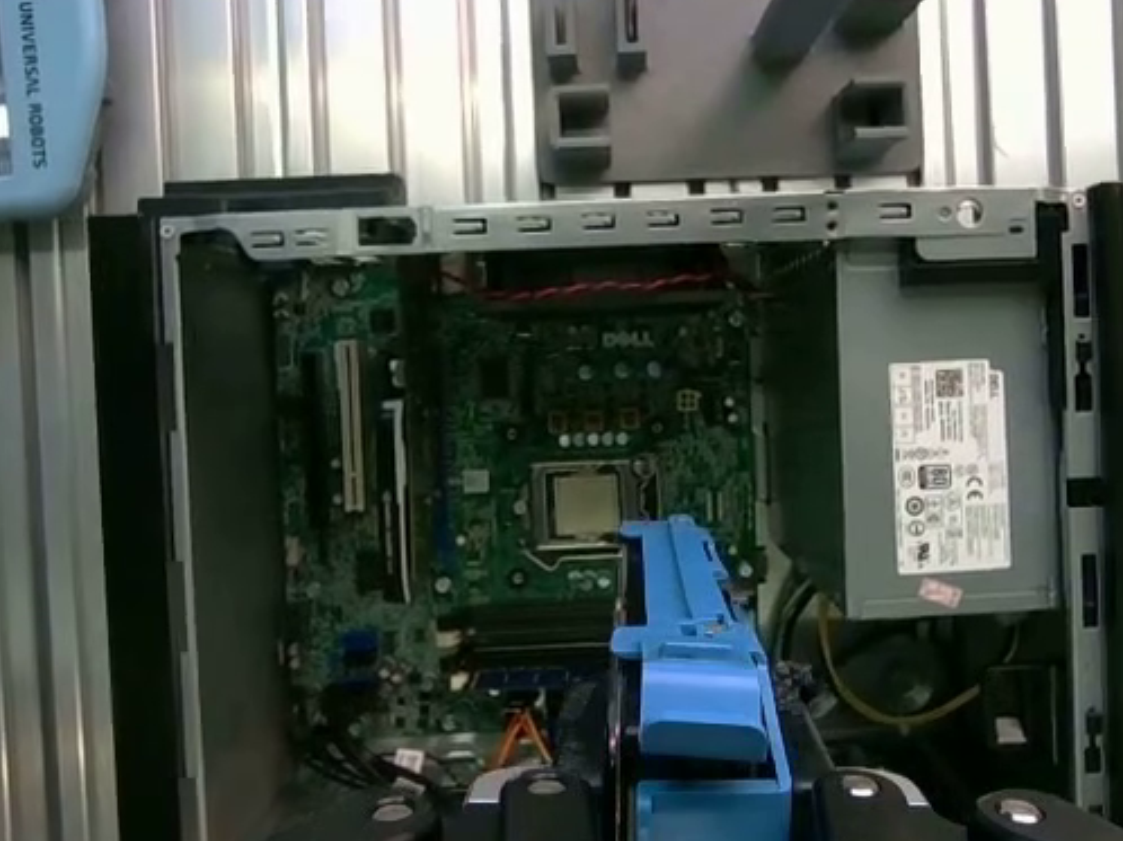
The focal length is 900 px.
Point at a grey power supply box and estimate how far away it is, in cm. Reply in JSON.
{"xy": [950, 454], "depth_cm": 32.6}
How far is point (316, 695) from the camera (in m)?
0.45
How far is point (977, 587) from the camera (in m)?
0.33
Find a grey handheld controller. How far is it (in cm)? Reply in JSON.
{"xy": [1, 28], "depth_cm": 42.5}
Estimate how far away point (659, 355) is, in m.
0.46
